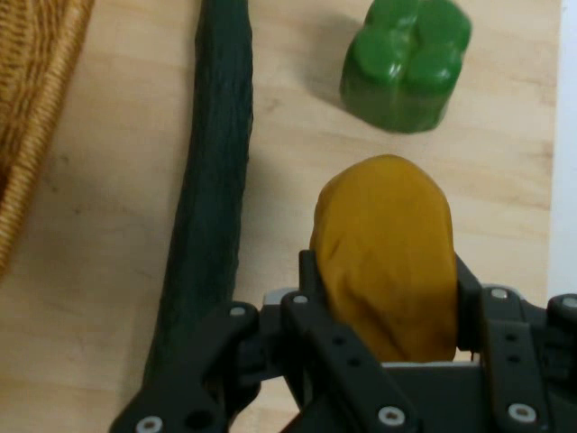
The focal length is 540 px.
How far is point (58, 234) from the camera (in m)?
0.310
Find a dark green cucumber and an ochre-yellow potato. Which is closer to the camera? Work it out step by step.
Dark green cucumber: pixel (212, 189), depth ≈ 29.6 cm
Ochre-yellow potato: pixel (389, 253), depth ≈ 16.7 cm
Comparison: 16.7 < 29.6
Closer to the camera: ochre-yellow potato
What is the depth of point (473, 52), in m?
0.373
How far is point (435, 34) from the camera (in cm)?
28.2
